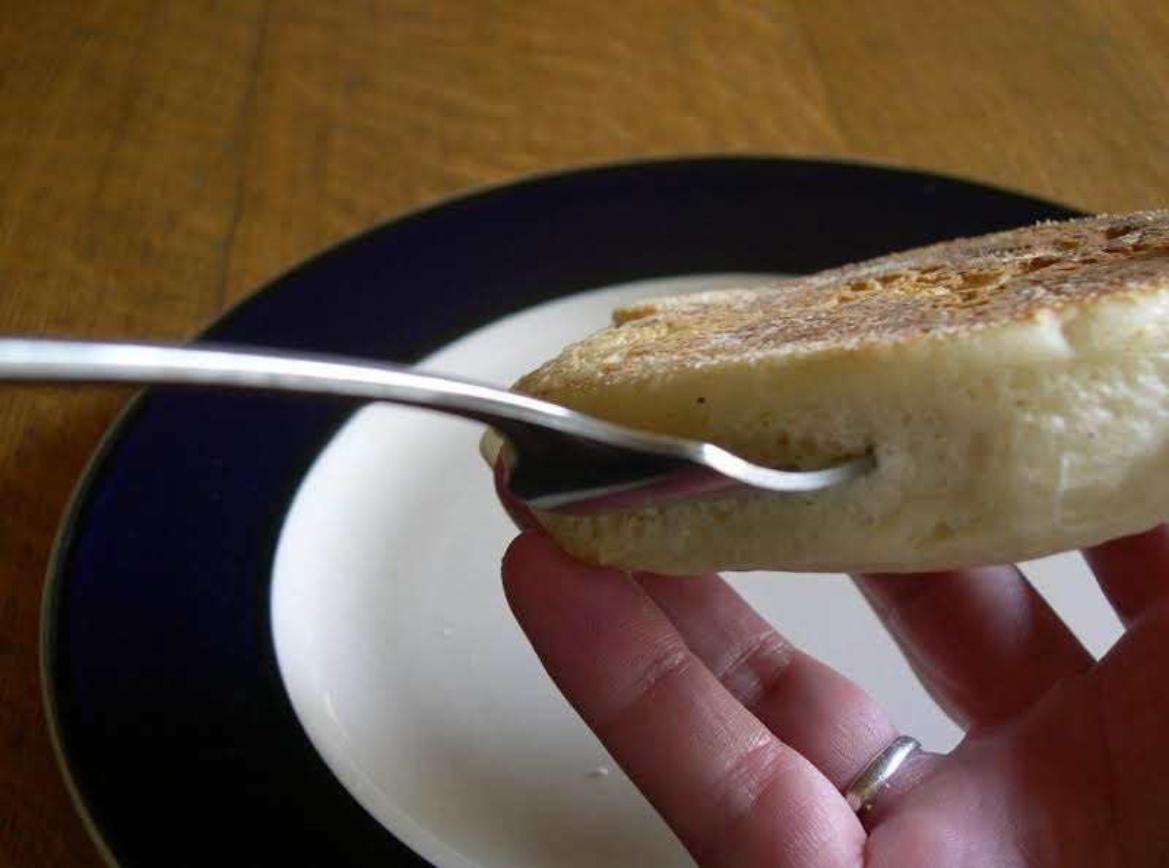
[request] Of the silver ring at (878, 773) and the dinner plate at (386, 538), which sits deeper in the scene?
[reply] The dinner plate.
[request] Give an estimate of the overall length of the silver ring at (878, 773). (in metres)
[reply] 0.017 metres.
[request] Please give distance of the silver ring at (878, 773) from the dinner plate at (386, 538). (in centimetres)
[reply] 12.1 centimetres.
